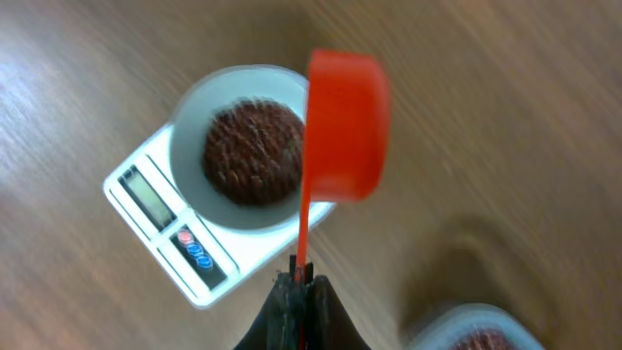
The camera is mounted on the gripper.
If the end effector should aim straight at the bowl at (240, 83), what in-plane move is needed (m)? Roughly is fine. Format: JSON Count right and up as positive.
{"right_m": -0.05, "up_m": 0.03}

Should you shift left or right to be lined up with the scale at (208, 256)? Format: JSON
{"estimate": "left"}

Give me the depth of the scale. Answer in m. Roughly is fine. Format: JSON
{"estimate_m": 0.30}

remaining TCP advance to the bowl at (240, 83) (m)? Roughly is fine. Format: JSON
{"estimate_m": 0.17}

